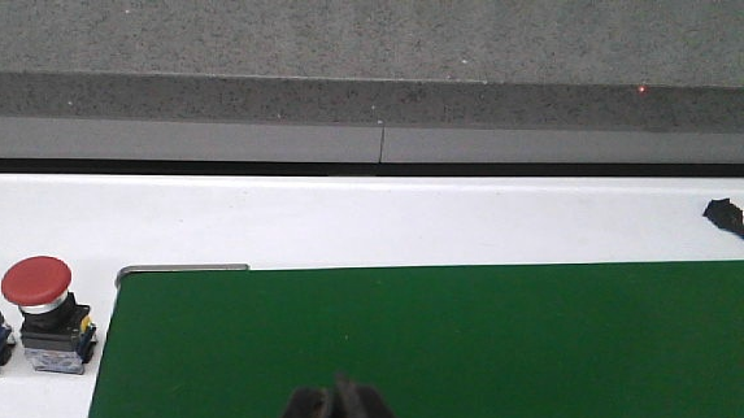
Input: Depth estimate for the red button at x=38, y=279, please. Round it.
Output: approx. 15in
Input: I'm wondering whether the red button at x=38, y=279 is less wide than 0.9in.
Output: no
